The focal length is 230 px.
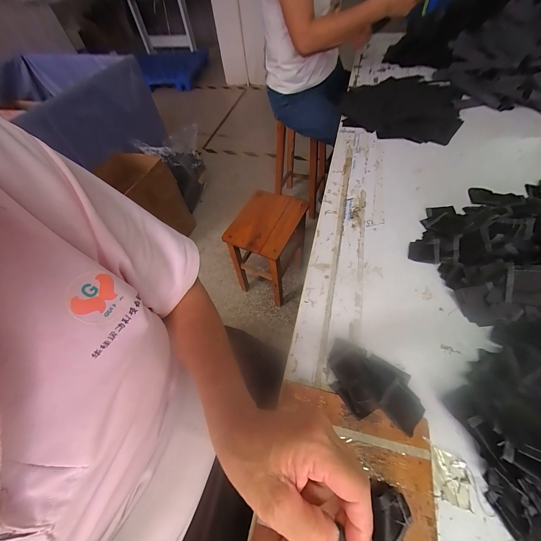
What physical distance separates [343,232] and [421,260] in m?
0.149

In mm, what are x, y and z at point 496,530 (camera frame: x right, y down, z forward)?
(233, 269, 241)

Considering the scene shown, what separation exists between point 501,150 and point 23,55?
9.150 feet

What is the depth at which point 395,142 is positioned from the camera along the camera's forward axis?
2.164ft

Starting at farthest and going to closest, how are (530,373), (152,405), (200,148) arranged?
(200,148), (530,373), (152,405)

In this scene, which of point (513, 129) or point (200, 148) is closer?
point (513, 129)

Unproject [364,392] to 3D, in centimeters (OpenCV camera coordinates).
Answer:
(12.1, 15.7, 30.2)

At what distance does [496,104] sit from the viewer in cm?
69.0

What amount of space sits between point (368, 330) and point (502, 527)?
22.8 centimetres

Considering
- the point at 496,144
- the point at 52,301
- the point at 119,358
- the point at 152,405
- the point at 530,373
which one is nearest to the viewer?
the point at 52,301

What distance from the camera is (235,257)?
3.421 feet

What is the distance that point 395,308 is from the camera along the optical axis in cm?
38.4

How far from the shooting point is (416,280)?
40.5 cm

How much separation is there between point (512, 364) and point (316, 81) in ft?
3.998

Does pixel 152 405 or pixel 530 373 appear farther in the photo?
pixel 530 373

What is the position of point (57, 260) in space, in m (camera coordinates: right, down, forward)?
(-0.130, -0.006, 0.143)

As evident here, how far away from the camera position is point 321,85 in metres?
1.004

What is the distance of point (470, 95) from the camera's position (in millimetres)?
745

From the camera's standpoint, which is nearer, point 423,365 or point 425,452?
point 425,452

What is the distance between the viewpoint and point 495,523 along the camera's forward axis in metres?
0.244

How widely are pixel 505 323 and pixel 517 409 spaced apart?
0.459 ft

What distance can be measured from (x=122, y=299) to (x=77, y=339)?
36 mm

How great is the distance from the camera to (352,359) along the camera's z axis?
333 mm
